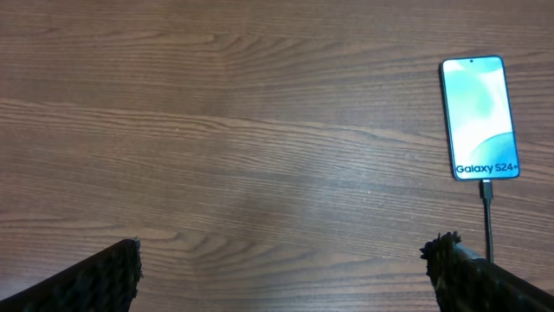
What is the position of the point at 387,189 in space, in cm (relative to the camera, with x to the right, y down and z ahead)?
(14.0, 4.1, 36.0)

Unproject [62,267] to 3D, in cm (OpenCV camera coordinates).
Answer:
(-30.0, 15.4, 38.7)

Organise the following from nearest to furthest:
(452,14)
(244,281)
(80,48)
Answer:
1. (244,281)
2. (452,14)
3. (80,48)

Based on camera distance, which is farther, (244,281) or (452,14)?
(452,14)

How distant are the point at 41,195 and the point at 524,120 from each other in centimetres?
67.1

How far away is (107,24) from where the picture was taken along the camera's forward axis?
17.22 inches

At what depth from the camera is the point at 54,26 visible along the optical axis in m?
0.45

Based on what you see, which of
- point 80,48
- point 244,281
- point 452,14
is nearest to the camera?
point 244,281

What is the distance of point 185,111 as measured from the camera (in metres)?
0.40

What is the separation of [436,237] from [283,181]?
0.664ft

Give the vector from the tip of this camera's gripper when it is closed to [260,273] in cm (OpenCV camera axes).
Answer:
(-2.2, 11.6, 26.5)

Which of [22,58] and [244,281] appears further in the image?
[22,58]

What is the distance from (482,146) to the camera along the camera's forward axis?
34.7 cm

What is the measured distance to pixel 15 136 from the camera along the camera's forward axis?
42.5 centimetres

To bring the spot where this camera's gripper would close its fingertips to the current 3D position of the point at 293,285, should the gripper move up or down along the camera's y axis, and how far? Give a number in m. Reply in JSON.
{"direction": "down", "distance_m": 0.129}

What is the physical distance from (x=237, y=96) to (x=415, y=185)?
26.6 centimetres

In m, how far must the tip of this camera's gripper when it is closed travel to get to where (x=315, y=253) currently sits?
0.28

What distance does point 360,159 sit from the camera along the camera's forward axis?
369 mm

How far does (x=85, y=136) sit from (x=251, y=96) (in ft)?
0.84

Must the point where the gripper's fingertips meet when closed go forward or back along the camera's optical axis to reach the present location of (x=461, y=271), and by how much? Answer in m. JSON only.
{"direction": "back", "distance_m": 0.019}

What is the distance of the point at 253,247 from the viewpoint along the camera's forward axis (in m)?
0.37

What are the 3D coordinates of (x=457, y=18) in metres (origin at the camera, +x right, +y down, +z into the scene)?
(0.247, -0.190, 0.383)

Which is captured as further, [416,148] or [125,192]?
[125,192]

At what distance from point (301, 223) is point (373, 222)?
0.09 metres

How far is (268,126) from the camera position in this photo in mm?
387

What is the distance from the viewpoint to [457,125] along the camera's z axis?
354mm

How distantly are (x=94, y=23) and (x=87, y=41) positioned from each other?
3.0 centimetres
